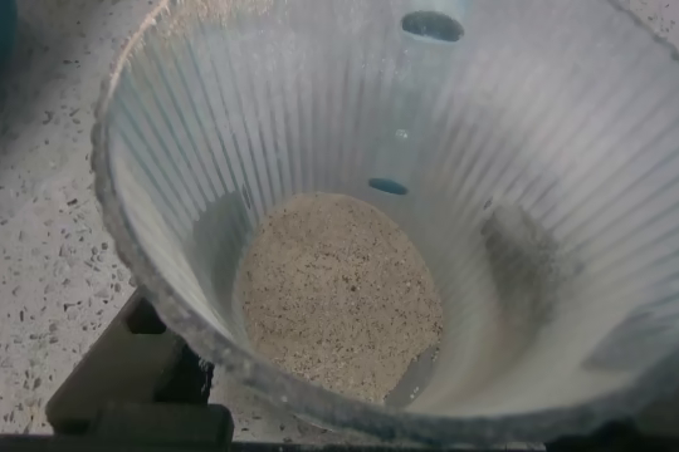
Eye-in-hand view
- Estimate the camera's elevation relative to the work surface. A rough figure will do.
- It's 15 centimetres up.
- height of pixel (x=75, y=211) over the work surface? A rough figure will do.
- Its height is 0 centimetres.
